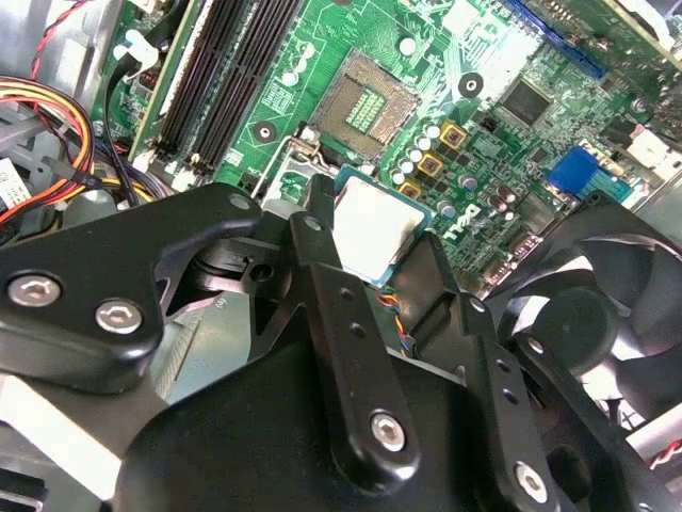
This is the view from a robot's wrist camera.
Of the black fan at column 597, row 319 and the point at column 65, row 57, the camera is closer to the black fan at column 597, row 319.
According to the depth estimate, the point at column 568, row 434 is 9.7 cm from the camera.
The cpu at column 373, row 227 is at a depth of 15.1 cm.
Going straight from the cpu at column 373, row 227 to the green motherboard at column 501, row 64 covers 11.7 cm.
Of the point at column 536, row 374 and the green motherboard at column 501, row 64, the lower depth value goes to the point at column 536, row 374.
